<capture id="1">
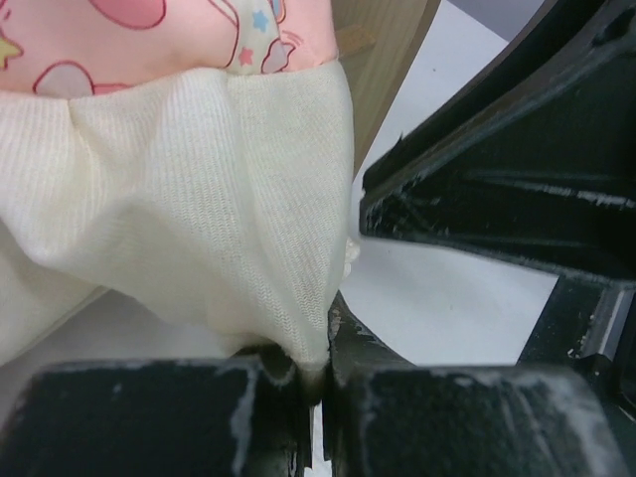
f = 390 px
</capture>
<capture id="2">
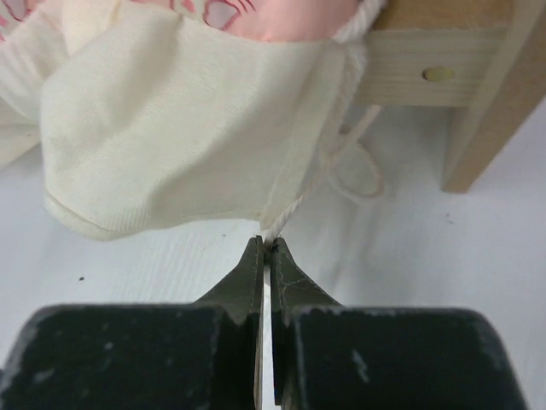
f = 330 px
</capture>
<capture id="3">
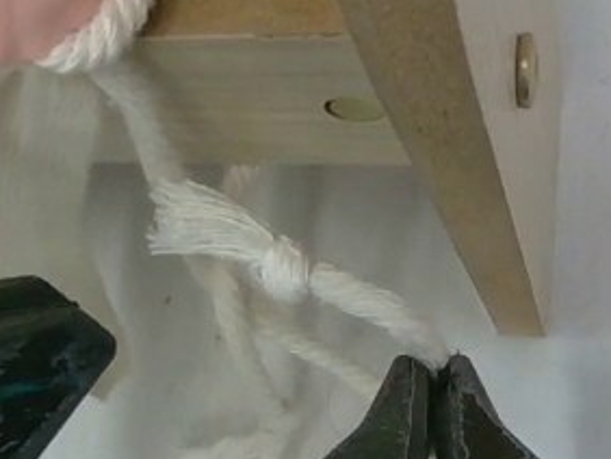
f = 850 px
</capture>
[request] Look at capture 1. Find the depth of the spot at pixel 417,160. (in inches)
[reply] 4.5
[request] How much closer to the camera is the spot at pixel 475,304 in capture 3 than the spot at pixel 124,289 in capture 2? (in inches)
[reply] 1.5
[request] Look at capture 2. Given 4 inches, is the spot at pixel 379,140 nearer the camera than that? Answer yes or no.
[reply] No.
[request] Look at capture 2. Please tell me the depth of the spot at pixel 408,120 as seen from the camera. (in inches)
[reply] 8.1
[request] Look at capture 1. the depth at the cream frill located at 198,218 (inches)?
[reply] 3.2
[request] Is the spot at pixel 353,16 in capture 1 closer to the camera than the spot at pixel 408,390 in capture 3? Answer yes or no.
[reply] No.
